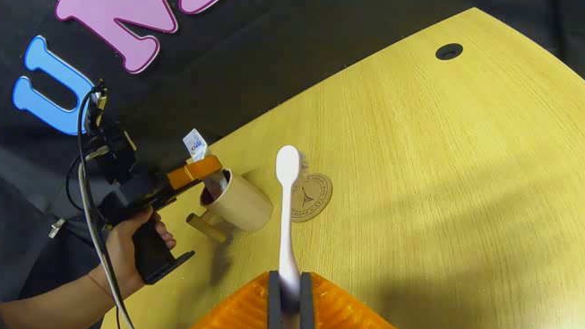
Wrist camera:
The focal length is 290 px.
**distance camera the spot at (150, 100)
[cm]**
65.5cm

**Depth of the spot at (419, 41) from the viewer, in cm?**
50.4cm

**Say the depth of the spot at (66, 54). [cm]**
49.3cm

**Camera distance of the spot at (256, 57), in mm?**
588mm

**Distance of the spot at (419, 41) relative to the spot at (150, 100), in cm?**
65.7cm

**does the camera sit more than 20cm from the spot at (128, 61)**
yes

